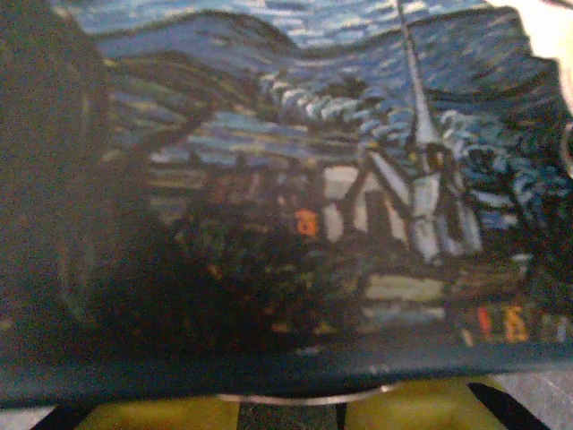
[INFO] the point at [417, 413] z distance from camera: 2.3 in
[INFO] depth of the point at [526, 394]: 4.5 in
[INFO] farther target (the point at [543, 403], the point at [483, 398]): the point at [543, 403]
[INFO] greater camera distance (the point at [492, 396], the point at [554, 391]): the point at [554, 391]
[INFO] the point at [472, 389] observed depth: 2.4 in
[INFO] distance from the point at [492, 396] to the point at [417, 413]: 0.5 in
